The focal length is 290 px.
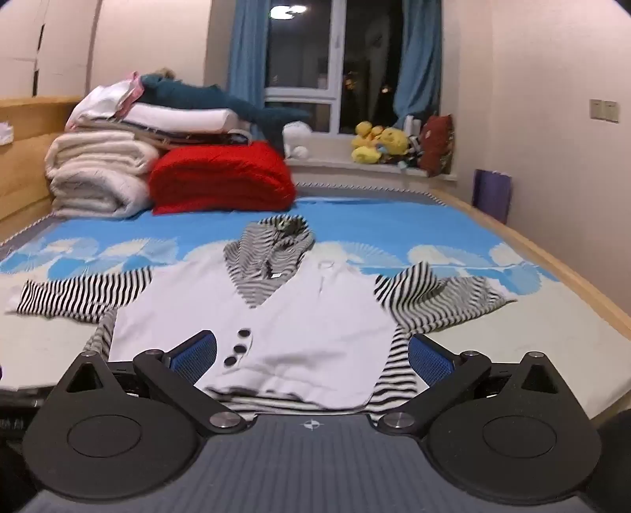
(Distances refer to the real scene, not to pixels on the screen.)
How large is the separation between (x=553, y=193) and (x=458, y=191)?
625 millimetres

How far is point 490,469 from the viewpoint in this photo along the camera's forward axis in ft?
0.121

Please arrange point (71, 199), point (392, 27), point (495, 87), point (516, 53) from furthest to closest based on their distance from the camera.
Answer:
1. point (392, 27)
2. point (495, 87)
3. point (516, 53)
4. point (71, 199)

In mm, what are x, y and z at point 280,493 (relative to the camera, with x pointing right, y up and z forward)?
(-5, -38, 37)

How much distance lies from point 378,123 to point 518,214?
4.724 ft

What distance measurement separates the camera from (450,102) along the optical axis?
1.579 m

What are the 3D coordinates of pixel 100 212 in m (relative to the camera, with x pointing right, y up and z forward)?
(-0.832, 0.203, 0.920)

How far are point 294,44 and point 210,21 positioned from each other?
0.990 meters

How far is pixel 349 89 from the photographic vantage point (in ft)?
7.090

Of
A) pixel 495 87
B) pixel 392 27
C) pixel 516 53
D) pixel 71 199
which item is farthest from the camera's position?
pixel 392 27

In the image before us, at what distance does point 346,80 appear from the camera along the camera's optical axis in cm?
212.9

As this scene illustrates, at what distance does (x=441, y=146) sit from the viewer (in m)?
1.538

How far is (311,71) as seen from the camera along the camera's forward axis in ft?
6.822

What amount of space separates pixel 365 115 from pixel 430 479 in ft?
8.502

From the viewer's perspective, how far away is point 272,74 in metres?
2.053

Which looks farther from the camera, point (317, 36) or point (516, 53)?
point (317, 36)

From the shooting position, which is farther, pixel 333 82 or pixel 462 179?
pixel 333 82

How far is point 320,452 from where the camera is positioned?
4.8 centimetres

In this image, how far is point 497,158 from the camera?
1422mm

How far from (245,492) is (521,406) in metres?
0.064

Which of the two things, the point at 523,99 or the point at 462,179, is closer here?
the point at 523,99

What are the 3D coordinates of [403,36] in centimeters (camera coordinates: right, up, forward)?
(78.0, 198.3, 190.1)

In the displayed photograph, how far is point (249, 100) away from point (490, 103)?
5.448 feet
